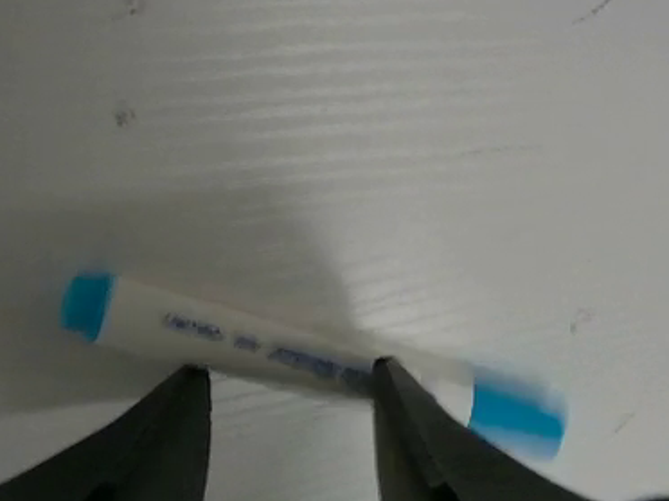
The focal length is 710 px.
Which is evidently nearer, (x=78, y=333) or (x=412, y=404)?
(x=412, y=404)

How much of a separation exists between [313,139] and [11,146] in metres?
0.06

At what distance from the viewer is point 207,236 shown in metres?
0.14

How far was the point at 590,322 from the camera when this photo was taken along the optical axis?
7.16 inches

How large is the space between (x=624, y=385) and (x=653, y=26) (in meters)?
0.10

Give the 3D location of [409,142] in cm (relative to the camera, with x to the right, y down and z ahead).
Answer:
(1.5, -2.2, 14.7)

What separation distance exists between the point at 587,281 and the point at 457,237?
0.04m

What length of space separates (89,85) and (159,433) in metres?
0.06

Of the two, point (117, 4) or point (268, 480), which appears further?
point (268, 480)

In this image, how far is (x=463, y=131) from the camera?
0.15 metres

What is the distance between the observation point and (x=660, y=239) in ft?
0.58

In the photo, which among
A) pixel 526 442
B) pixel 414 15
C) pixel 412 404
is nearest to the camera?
pixel 412 404

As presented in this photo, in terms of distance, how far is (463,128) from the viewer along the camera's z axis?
150 millimetres

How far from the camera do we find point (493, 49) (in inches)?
5.72

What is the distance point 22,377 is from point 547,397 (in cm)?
12.9

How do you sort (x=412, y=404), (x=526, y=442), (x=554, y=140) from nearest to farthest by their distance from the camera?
(x=412, y=404) < (x=554, y=140) < (x=526, y=442)

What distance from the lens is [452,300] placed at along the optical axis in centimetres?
16.6

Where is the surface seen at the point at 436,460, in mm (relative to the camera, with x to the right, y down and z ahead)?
(13, 27, 89)

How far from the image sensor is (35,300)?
13.6cm

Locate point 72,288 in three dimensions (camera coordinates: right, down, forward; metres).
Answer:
(-0.051, 0.007, 0.136)

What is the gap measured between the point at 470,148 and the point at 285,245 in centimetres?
4.4

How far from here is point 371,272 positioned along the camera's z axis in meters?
0.16

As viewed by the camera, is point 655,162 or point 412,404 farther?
point 655,162
